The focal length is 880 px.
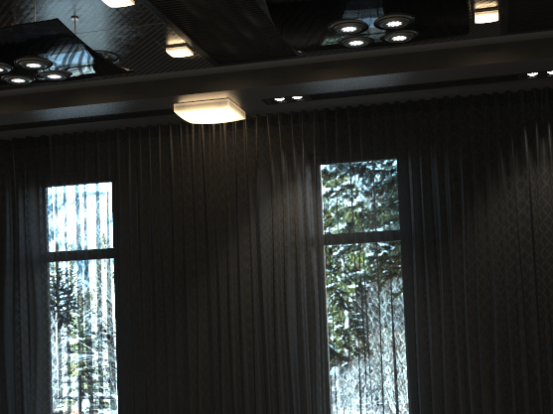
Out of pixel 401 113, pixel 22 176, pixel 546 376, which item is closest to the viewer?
pixel 546 376

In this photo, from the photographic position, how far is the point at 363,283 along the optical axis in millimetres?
7729

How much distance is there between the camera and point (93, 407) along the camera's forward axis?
804 centimetres

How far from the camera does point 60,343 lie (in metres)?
8.20

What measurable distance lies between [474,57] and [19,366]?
4965mm

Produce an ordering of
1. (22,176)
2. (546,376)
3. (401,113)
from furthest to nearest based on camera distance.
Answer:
(22,176), (401,113), (546,376)

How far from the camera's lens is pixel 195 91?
7417 millimetres

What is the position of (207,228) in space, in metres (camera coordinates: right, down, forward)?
(-0.62, 0.20, 7.99)

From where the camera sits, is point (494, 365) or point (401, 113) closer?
point (494, 365)

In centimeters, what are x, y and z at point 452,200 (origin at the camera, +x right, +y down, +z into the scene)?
(150, -6, 748)

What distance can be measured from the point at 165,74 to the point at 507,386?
388 centimetres

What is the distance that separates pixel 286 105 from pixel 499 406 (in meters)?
3.18

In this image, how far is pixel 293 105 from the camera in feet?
26.0

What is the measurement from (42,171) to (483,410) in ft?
15.1

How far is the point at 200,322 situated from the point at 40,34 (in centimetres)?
340

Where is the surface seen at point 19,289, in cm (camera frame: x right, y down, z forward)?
(-244, 78, 838)

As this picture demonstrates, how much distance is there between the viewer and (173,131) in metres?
8.23

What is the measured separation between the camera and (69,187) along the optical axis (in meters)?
8.42

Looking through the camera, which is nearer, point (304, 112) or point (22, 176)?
point (304, 112)

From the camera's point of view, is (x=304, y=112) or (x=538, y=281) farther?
(x=304, y=112)

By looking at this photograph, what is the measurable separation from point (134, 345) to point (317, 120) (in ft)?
8.66

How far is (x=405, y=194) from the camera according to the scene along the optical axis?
25.1ft

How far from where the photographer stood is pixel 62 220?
8.42 m
